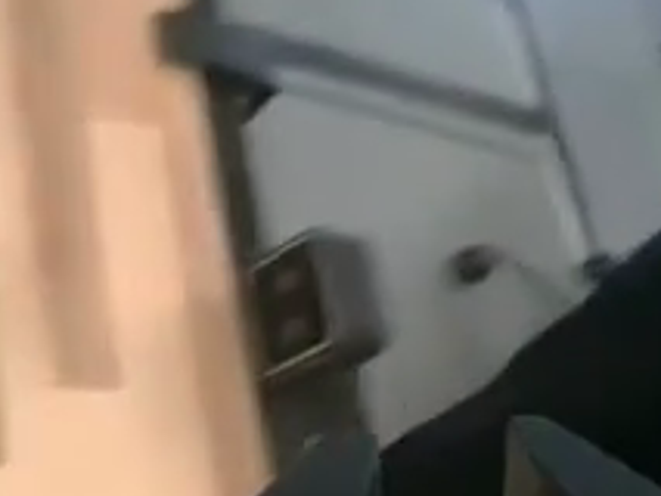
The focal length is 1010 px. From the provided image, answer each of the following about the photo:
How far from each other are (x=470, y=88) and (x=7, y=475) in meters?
2.001

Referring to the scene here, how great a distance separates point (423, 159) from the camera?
79.39 inches

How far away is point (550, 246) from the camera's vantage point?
2157mm

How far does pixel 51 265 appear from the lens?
36.0 cm

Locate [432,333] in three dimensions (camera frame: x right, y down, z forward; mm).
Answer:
(185, 153, 1796)

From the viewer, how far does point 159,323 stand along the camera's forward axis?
1.234 feet

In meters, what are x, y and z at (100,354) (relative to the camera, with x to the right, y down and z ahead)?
(-0.080, 0.038, 0.356)

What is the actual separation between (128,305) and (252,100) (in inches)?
5.10

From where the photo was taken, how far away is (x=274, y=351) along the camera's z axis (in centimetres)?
37.8

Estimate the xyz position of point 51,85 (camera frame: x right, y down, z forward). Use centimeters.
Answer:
(-10.8, -6.3, 39.5)

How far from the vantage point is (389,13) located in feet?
7.124

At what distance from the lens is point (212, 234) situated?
1.349 feet

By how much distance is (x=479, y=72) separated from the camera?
2288 millimetres

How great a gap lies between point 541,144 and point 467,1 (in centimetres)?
38.4

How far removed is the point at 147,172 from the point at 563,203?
6.435ft

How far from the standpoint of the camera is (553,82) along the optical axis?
8.085 ft
